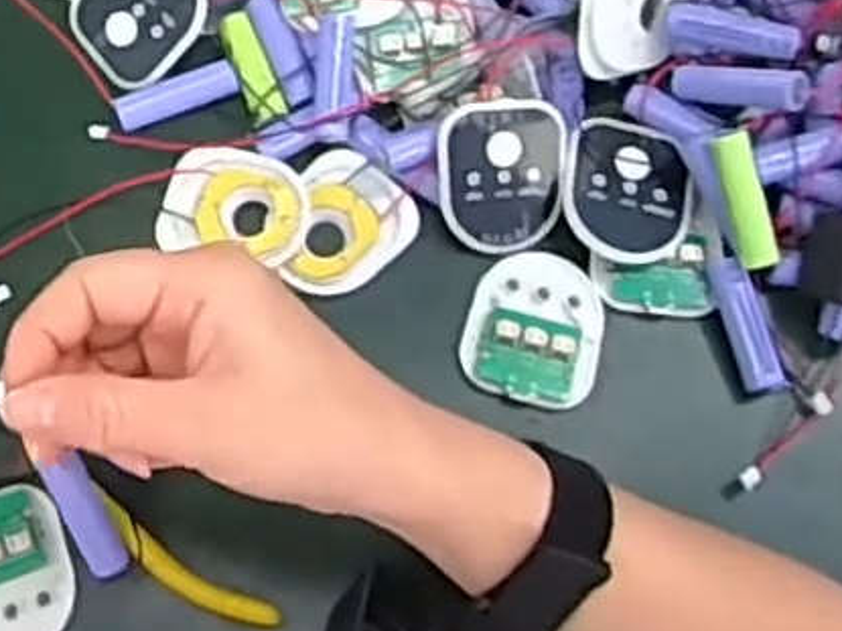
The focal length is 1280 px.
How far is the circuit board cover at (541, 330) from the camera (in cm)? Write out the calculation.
Edge pixels: (533, 251), (534, 408)
True size ≈ 5.9 cm
Size in the image = √((534 - 533)² + (408 - 251)²) = 157 px
Depth = focal length · true size / size in the image = 1280 · 5.9 / 157 = 48.1 cm
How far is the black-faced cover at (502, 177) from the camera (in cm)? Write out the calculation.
Edge pixels: (501, 99), (501, 256)
True size ≈ 6.1 cm
Size in the image = 256 - 99 = 157 px
Depth = focal length · true size / size in the image = 1280 · 6.1 / 157 = 49.7 cm
